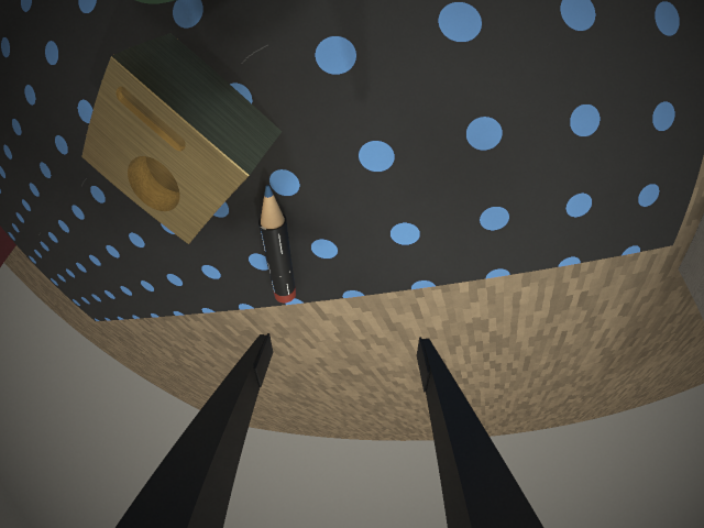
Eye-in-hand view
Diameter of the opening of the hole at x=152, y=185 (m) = 0.035
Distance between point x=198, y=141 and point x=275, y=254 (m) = 0.101
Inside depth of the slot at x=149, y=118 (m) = 0.004
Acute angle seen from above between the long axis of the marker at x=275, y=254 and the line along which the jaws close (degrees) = 86
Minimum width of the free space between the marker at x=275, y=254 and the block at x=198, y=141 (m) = 0.015
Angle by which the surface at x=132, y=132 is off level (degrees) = 0
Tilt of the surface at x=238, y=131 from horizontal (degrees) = 90
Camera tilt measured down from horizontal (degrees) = 41
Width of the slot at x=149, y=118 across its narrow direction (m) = 0.008
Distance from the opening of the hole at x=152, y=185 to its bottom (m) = 0.017
